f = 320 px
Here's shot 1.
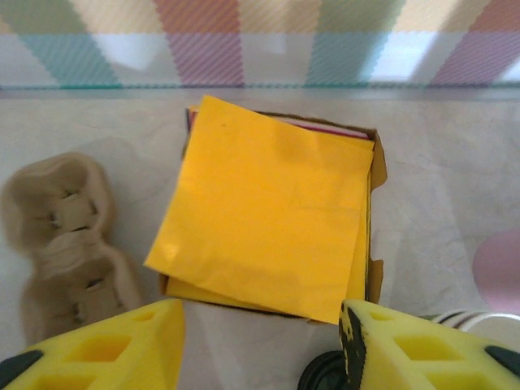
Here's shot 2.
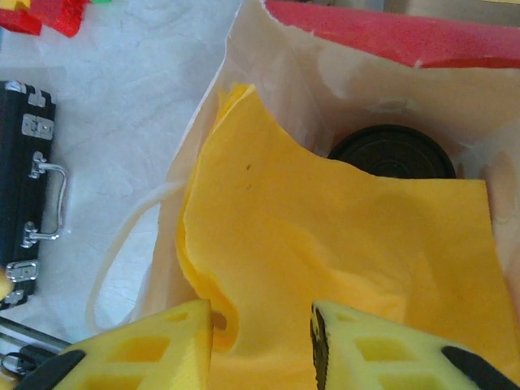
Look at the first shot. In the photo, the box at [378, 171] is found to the right of the gripper.
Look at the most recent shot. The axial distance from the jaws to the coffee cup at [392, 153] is 0.131 metres.
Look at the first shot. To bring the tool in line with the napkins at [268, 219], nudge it right.
